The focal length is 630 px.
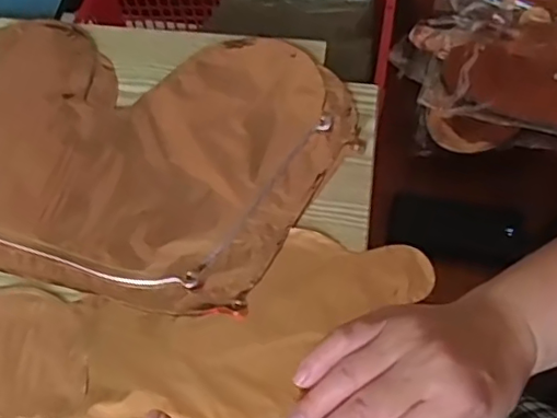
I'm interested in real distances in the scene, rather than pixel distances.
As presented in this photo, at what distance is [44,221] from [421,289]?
0.25 m

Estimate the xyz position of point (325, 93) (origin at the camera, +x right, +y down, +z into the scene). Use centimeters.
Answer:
(3.4, -8.5, 47.3)

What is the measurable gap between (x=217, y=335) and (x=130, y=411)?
66mm

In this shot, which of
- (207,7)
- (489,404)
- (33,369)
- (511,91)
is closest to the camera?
(489,404)

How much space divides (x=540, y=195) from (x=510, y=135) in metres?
0.10

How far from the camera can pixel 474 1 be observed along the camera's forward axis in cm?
92.2

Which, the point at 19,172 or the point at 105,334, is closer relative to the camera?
the point at 105,334

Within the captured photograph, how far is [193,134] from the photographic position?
45.4 centimetres

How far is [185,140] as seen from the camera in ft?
1.47

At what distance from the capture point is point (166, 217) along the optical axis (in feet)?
1.36

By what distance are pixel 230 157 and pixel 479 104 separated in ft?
1.51

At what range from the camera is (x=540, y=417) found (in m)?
0.53

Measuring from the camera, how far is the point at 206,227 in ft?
1.35

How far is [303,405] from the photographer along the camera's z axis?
0.34 m

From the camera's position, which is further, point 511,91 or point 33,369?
point 511,91

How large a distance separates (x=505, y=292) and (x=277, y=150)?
0.18 metres

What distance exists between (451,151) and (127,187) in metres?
0.52

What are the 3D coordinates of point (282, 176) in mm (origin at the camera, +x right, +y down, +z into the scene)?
(2, -22, 437)

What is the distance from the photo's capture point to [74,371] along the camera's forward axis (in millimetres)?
359

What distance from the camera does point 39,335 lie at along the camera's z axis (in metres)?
0.37

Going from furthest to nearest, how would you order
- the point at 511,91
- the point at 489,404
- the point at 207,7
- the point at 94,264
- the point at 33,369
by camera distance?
1. the point at 207,7
2. the point at 511,91
3. the point at 94,264
4. the point at 33,369
5. the point at 489,404

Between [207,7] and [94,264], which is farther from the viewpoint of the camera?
[207,7]

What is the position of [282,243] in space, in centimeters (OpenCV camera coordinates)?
(0.2, 2.3, 40.5)
